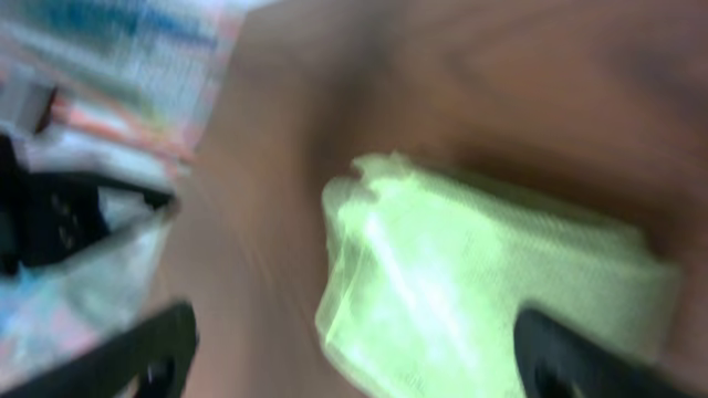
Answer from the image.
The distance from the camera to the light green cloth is 0.17 m.
